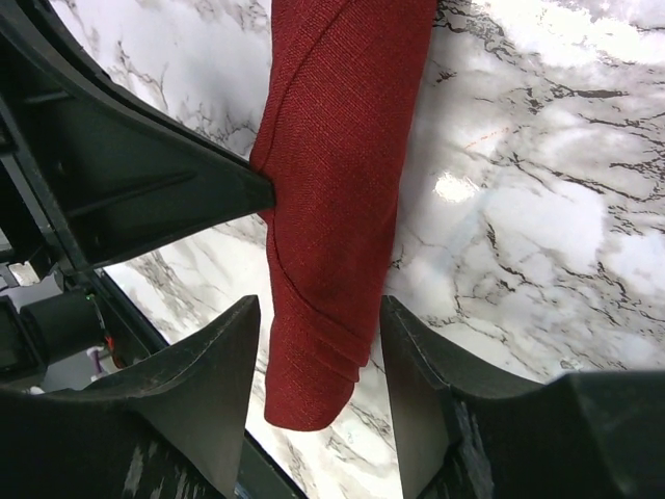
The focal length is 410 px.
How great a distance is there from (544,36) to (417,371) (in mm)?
119

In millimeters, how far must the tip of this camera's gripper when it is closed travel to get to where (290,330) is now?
34

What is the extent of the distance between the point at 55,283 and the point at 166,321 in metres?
0.19

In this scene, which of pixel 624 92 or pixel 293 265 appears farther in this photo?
pixel 293 265

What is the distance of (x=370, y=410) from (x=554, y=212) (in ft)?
0.48

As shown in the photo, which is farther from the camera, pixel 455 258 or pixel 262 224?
pixel 262 224

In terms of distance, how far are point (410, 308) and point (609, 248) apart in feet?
0.28

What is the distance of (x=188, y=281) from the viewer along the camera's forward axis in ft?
1.02

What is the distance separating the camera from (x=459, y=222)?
0.551 ft

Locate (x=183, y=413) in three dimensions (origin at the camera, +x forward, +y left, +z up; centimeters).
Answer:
(7.4, 2.8, -2.9)

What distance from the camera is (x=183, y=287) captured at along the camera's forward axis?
1.047ft

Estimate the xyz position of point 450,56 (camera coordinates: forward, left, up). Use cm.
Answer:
(15.2, -4.3, 7.3)

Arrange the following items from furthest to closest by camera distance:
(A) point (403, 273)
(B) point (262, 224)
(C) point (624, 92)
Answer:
(B) point (262, 224) → (A) point (403, 273) → (C) point (624, 92)

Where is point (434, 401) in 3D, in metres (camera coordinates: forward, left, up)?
(0.068, -0.017, -0.025)

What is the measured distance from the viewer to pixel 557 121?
0.14 m

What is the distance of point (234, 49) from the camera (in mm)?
217

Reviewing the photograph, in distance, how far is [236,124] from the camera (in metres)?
0.23

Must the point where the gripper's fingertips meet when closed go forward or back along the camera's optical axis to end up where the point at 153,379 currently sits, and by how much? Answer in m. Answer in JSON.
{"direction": "back", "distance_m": 0.073}

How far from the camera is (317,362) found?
0.582ft

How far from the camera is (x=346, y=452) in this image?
0.835ft

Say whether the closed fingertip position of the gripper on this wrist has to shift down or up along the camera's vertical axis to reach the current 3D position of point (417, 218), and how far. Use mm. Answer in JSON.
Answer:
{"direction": "up", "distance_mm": 34}

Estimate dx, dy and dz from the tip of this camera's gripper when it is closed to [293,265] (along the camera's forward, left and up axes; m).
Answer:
(0.020, 0.011, 0.014)

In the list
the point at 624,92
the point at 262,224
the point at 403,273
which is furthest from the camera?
the point at 262,224

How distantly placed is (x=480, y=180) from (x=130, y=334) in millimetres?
360

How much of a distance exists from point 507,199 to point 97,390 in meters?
0.14

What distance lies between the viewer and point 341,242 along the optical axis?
0.534ft

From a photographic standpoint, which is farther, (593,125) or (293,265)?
(293,265)
